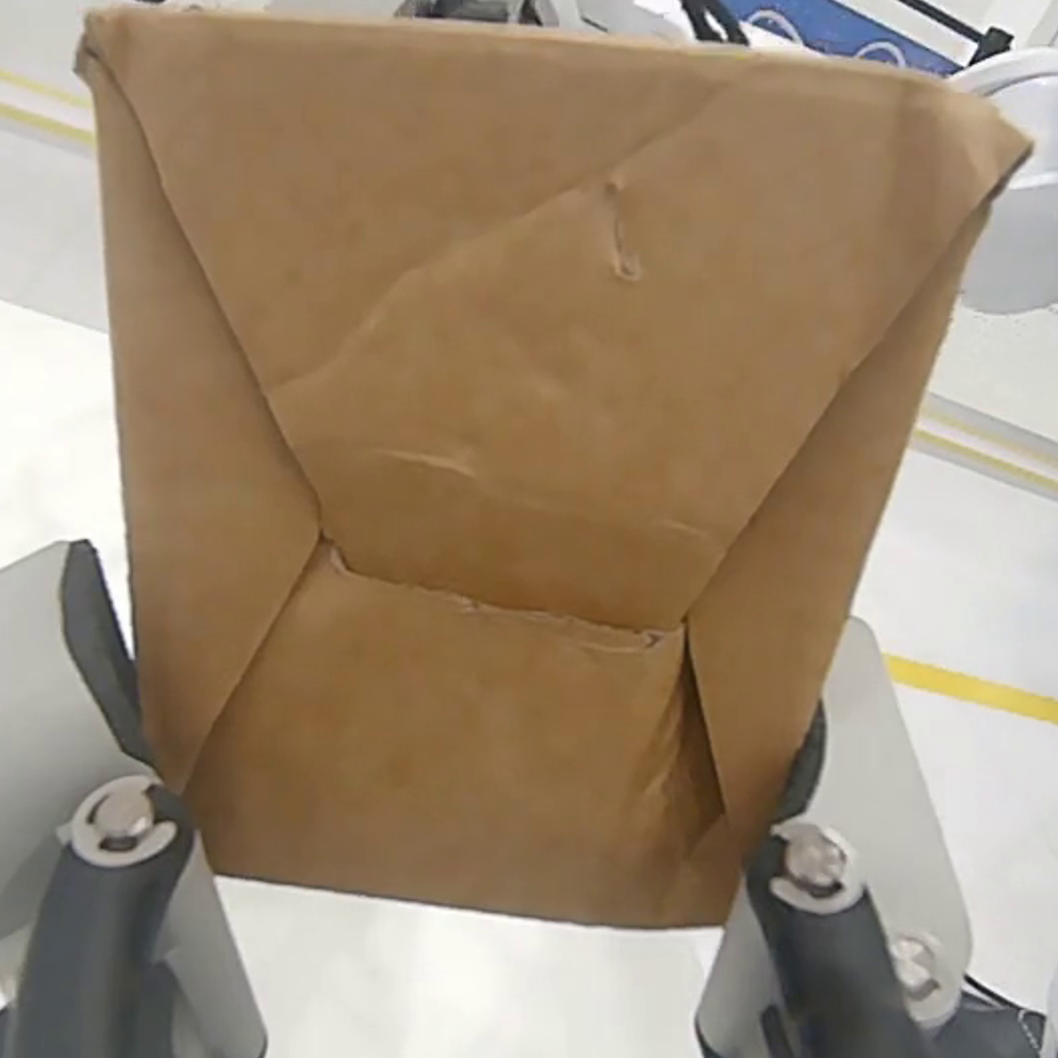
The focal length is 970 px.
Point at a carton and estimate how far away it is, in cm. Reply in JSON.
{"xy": [527, 355], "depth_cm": 8.6}
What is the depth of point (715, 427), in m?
0.09
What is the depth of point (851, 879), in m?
0.09
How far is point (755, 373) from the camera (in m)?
0.09
